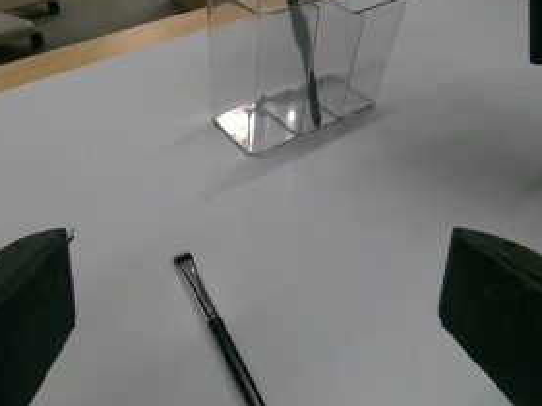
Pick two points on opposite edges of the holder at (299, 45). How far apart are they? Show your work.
Real size ≈ 13.0 cm
Edges: (211, 72), (382, 72)
Size in pixels = 382 − 211 = 171 px
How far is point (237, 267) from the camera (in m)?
0.238
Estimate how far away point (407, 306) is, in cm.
21.9
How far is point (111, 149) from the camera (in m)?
0.313
